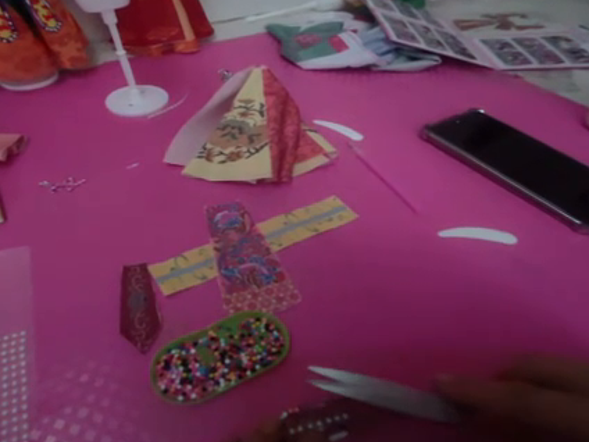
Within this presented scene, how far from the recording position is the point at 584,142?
415 mm

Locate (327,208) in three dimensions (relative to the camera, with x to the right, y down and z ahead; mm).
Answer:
(24, -14, 335)

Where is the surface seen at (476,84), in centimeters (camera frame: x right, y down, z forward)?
(20.3, -20.3, 48.2)

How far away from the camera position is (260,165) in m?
0.336

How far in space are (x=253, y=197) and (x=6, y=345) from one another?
0.194 metres

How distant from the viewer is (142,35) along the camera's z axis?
43.4cm

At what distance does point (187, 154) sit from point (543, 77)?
1.406 feet

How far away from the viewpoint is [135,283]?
0.918ft

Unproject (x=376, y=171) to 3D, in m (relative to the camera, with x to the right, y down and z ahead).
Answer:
(0.068, -0.056, 0.367)

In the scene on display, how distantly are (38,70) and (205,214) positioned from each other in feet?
0.933

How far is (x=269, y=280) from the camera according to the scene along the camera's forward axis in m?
0.290

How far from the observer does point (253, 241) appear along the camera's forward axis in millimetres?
307

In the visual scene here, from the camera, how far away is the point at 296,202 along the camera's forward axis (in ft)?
1.104

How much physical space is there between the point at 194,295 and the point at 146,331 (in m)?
0.037

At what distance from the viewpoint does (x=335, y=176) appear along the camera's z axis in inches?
14.12

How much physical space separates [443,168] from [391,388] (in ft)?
0.770

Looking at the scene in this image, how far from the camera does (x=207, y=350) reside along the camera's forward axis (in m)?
0.256
